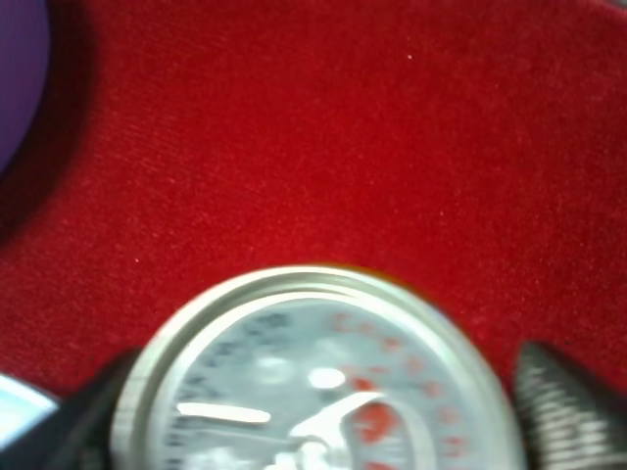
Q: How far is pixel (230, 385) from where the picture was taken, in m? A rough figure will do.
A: It's roughly 0.10 metres from the lens.
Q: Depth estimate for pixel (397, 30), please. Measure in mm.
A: Its depth is about 201 millimetres.
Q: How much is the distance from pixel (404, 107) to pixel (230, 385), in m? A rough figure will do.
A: Roughly 0.13 metres in a straight line.
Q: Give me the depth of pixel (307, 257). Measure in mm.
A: Roughly 189 millimetres from the viewpoint.
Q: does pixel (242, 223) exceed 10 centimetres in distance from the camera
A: Yep
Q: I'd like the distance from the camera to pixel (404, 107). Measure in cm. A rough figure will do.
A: The depth is 20 centimetres.
